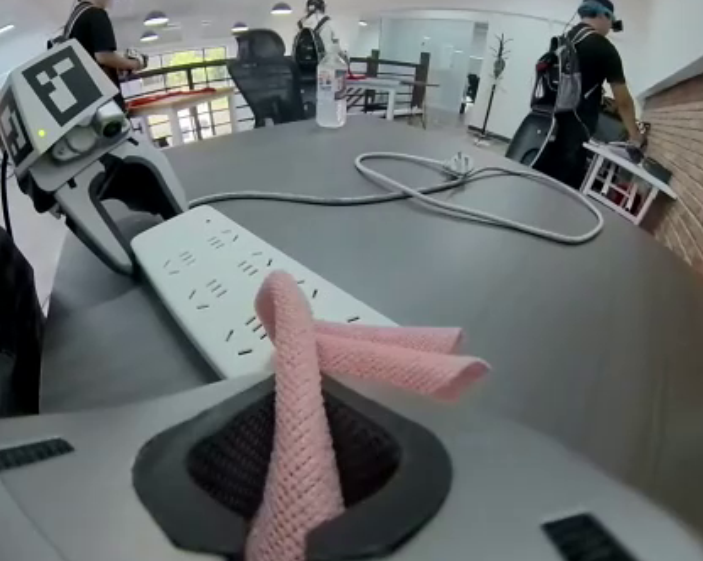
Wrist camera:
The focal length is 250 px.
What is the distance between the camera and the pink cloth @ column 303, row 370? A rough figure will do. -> 4 in
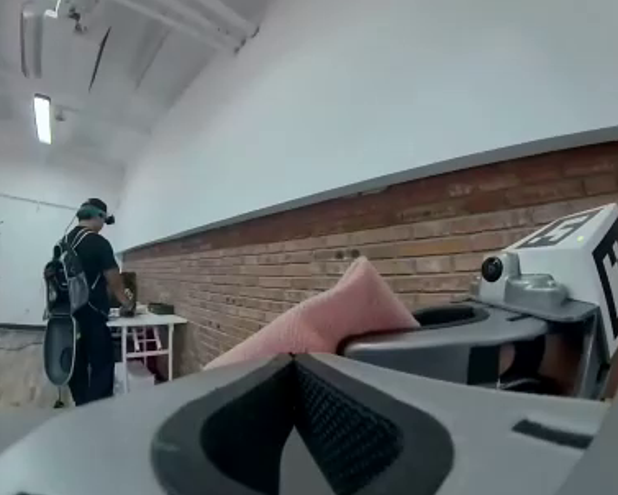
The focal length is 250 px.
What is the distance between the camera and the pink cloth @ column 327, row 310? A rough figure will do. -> 5 in
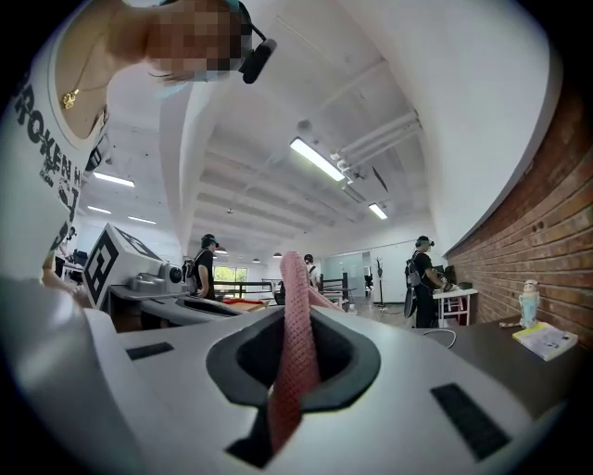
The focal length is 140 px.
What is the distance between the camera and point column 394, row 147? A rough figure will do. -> 80 in
